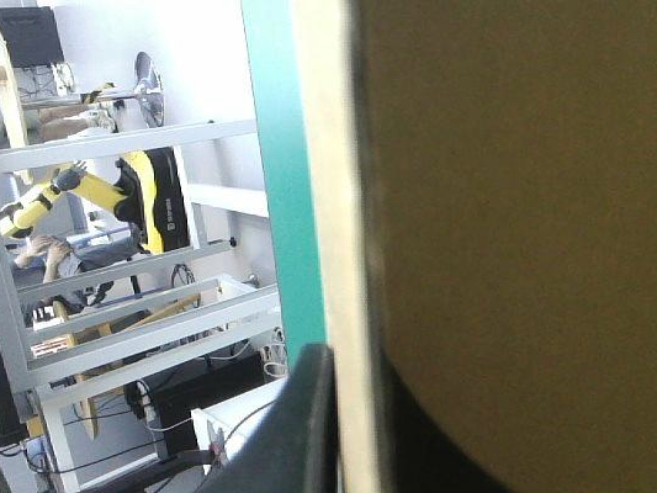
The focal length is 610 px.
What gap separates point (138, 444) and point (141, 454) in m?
0.050

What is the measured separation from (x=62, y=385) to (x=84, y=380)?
0.204 ft

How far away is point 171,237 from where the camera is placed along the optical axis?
3338 millimetres

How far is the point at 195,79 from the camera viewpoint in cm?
282.1

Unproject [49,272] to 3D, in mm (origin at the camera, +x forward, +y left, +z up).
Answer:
(3380, 1519, -143)

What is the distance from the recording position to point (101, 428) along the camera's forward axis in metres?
2.293

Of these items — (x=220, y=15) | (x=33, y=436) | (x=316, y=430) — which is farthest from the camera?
(x=220, y=15)

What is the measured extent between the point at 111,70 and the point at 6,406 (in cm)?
277.1

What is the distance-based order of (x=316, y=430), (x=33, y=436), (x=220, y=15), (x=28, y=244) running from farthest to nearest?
(x=28, y=244)
(x=220, y=15)
(x=33, y=436)
(x=316, y=430)

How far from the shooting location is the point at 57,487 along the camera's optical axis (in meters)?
1.864

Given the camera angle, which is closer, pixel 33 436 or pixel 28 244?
pixel 33 436

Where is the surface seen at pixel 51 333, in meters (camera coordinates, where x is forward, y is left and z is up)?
(2.661, 1.186, -0.371)

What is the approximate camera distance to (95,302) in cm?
350.1

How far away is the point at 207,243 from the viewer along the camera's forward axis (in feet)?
10.661

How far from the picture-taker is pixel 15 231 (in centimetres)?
319.6

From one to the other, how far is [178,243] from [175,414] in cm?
136.0

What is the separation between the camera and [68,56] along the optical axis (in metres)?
4.610

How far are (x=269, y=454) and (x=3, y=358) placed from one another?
5.542 feet

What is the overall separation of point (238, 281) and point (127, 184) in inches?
36.36

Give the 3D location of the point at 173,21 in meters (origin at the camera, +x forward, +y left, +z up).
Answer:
(2.888, 0.737, 1.071)

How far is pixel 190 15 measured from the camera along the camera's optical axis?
8.913 ft

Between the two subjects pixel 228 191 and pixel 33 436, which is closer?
pixel 33 436
